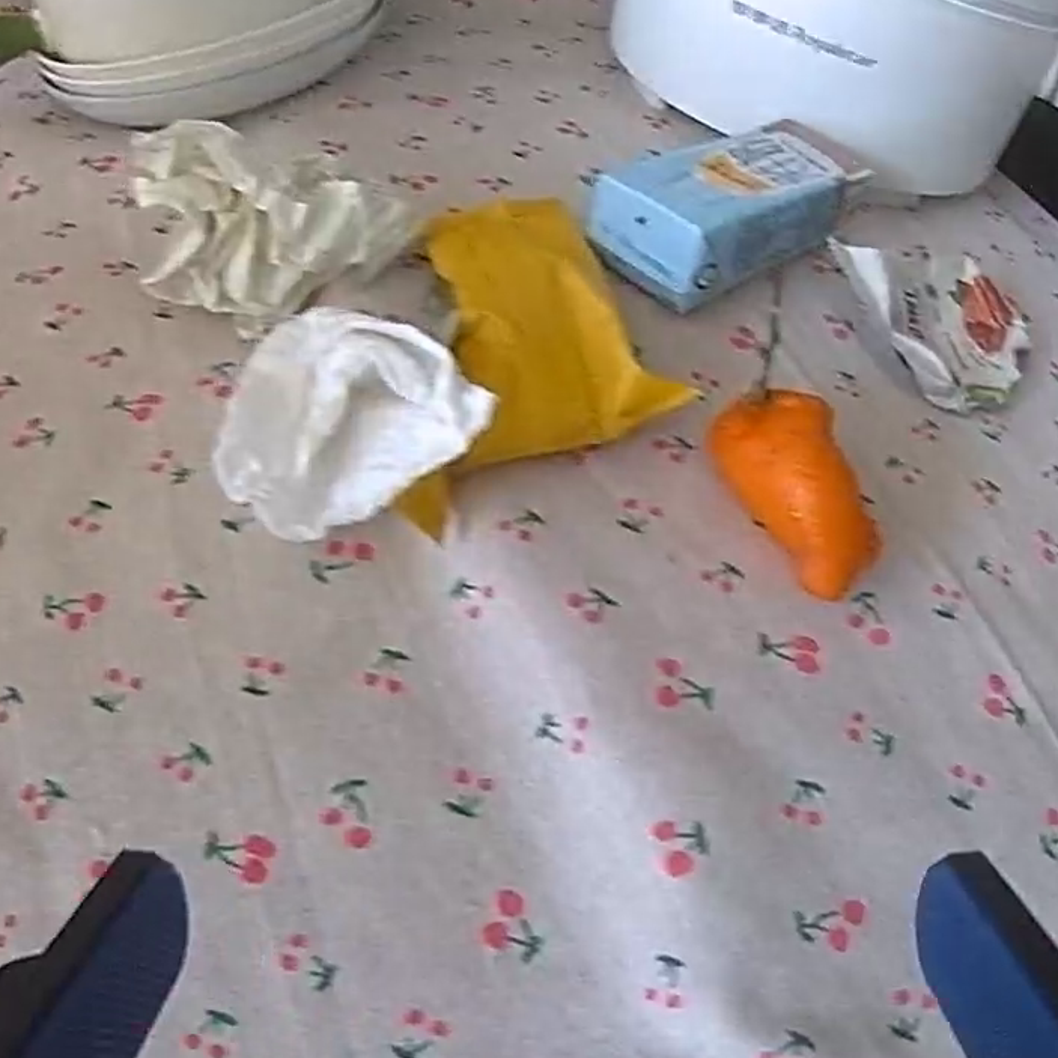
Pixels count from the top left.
Query: If the image is rotated 180 degrees, which side of the white tissue seen at <349, 405> does the orange pepper seen at <777, 452> end up on: right or left?
Result: left
Query: If this camera image were flipped horizontally twice, which side of the orange pepper seen at <777, 452> would the white tissue seen at <349, 405> be on: right or left?
Result: left
